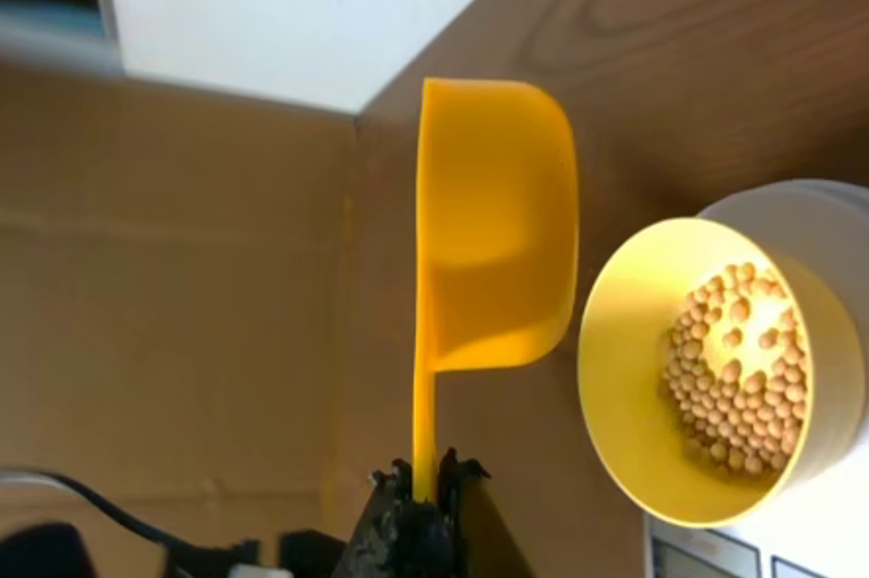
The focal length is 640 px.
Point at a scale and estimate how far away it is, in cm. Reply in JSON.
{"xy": [862, 563], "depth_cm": 23.5}
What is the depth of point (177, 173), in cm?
93.0
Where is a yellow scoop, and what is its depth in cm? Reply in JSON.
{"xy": [497, 171], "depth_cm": 10.9}
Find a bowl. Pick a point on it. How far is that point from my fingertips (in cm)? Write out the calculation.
Where the fingertips would meet: at (408, 526), depth ≈ 9.5 cm
Bowl: at (683, 249), depth ≈ 26.4 cm
Forward = object depth - fingertip depth = 26.4 - 9.5 = 16.9 cm
Right of the fingertips ≈ 11.4 cm
Down from the fingertips ≈ -5.3 cm
Straight-line distance = √(forward² + right² + down²) = √(16.9² + 11.4² + (-5.3)²) = 21.1 cm
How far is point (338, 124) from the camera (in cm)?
101.6
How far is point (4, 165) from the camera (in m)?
0.851
